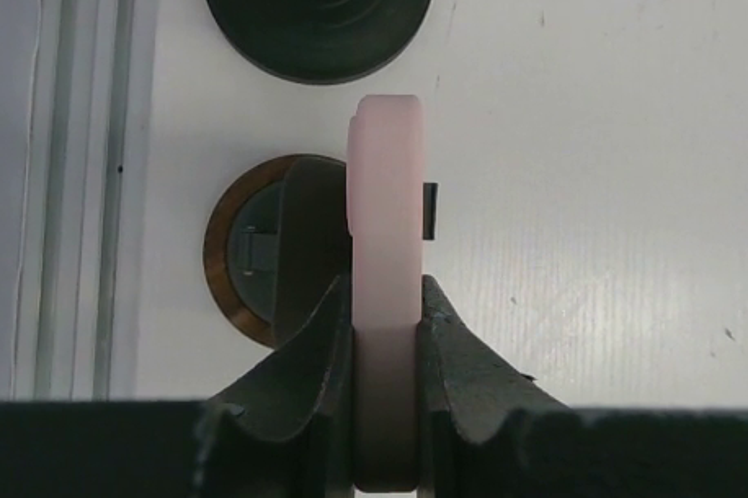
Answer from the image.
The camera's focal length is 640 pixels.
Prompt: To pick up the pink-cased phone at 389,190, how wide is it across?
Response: ~12 mm

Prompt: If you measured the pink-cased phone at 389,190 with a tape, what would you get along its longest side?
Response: ~69 mm

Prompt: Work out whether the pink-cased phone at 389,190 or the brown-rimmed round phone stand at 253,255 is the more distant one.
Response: the brown-rimmed round phone stand

